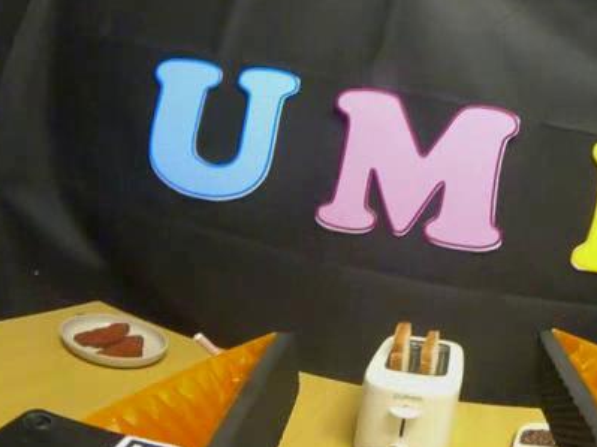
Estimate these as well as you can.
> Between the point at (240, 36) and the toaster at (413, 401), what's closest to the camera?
the toaster at (413, 401)
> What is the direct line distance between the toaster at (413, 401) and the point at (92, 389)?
0.491 m
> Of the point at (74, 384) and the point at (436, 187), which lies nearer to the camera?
the point at (74, 384)
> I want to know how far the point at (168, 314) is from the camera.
1.067 m
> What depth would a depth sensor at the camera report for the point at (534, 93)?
0.814 m
